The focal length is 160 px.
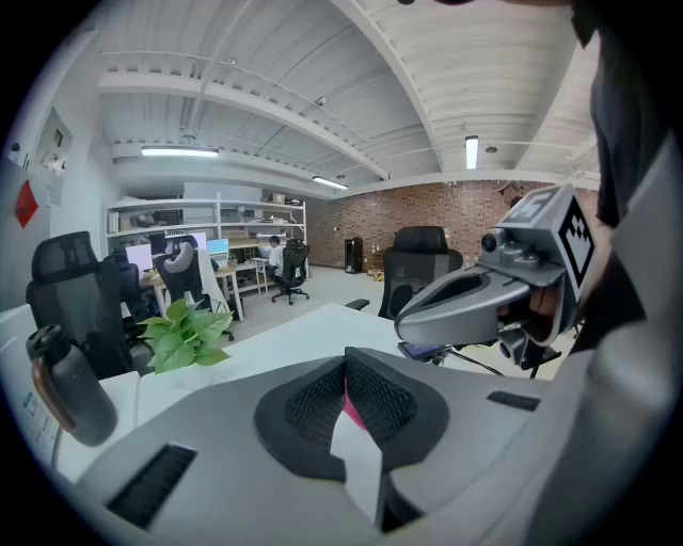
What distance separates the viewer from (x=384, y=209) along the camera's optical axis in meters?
4.289

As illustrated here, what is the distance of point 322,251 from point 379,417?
17.834 feet

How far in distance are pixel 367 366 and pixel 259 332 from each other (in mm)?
2028

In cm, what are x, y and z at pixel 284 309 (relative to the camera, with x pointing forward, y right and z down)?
(233.8, -89.6, 61.6)

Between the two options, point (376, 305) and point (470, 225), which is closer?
point (376, 305)

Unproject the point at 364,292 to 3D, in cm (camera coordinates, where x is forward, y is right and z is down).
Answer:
(313.0, 42.4, 45.6)

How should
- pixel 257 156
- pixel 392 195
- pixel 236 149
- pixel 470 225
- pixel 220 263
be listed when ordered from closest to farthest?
1. pixel 220 263
2. pixel 236 149
3. pixel 257 156
4. pixel 470 225
5. pixel 392 195

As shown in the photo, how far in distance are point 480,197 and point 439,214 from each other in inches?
43.50

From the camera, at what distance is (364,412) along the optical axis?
0.268 ft

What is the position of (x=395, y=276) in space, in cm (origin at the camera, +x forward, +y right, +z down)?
(107.5, 36.1, 4.9)

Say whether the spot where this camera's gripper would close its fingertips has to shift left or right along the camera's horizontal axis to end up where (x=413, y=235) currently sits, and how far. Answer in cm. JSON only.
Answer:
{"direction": "right", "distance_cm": 44.7}

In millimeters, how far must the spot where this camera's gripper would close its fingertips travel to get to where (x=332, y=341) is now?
421

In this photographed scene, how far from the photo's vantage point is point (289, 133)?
2093 millimetres

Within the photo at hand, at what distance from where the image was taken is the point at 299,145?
2.498 meters

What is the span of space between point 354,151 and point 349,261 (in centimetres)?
291.4

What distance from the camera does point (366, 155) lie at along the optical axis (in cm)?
301.7

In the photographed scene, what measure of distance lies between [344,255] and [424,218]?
2.577m

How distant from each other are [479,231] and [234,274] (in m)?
4.882

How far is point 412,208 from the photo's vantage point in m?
3.916

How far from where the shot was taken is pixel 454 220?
11.111 ft

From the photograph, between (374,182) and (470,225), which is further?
(374,182)

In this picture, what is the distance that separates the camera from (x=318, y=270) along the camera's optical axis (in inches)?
204.01

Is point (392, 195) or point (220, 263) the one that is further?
point (392, 195)

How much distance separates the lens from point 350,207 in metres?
4.762

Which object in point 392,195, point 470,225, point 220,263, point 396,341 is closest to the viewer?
point 396,341

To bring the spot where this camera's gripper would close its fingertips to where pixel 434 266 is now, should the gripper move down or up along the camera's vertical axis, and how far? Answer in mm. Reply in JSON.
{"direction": "up", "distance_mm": 76}

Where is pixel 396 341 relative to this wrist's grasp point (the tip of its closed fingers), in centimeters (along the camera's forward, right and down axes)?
(36.5, 16.3, 17.8)
